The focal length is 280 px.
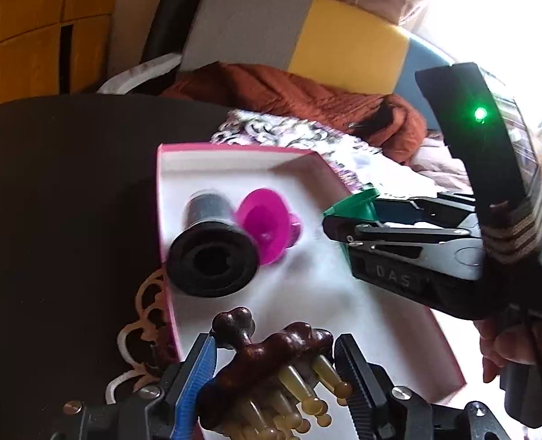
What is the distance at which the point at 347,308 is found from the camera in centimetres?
20.4

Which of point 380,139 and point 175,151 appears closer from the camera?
point 175,151

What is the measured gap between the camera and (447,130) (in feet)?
0.282

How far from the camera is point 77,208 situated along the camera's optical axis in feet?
0.695

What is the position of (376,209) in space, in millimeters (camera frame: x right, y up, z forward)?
(80, 10, 198)

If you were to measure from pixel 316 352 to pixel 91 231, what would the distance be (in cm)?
20.5

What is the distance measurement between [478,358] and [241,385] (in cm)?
27.3

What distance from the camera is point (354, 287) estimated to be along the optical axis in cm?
22.1

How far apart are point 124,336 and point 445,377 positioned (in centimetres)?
23.9

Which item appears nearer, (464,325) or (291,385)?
(291,385)

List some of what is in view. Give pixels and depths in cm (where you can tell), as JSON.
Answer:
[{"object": "magenta cup", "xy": [267, 227], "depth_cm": 19.9}, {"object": "pink-rimmed white tray", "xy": [245, 151], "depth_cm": 29.6}, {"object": "black-capped clear canister", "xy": [209, 245]}, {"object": "green plastic cup", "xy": [355, 207], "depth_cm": 19.2}]

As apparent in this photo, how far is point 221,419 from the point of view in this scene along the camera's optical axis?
0.258 ft

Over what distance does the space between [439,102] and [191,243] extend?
5.72 inches

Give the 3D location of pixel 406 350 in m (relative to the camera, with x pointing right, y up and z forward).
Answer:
(0.112, -0.102, 0.186)

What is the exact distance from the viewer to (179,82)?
74.4cm

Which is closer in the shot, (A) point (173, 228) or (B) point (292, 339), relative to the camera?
(B) point (292, 339)

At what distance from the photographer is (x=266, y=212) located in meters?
0.201

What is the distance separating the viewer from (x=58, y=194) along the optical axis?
0.219 meters
